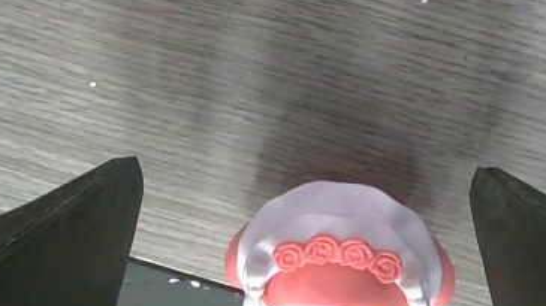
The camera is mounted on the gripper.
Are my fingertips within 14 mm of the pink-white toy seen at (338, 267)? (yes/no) no
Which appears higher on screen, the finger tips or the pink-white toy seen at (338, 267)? the finger tips
